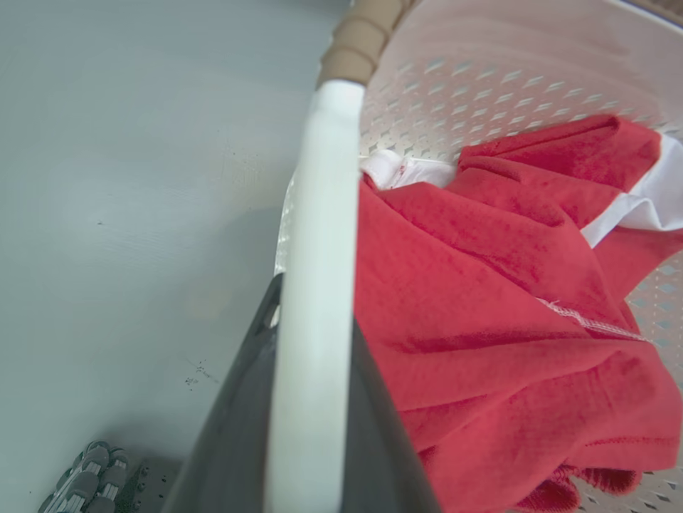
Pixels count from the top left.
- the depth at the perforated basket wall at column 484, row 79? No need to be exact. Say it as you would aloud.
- six inches
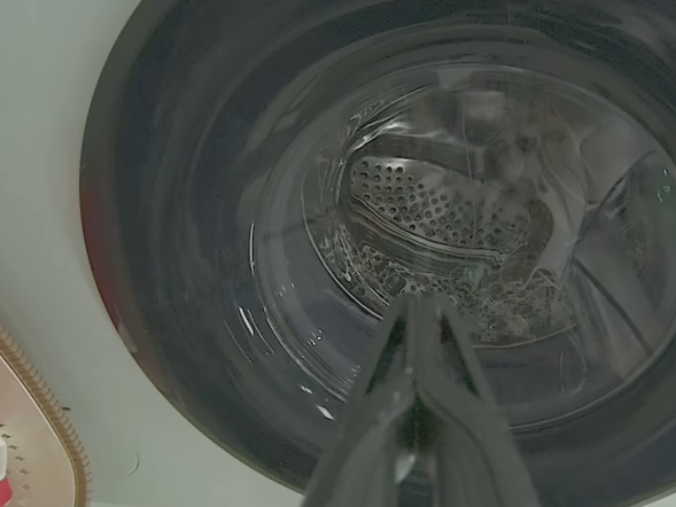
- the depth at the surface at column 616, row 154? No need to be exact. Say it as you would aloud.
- thirteen inches
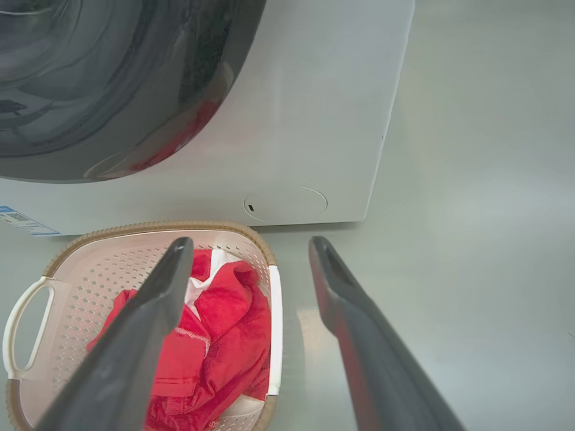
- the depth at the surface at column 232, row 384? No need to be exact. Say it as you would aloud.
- twelve inches
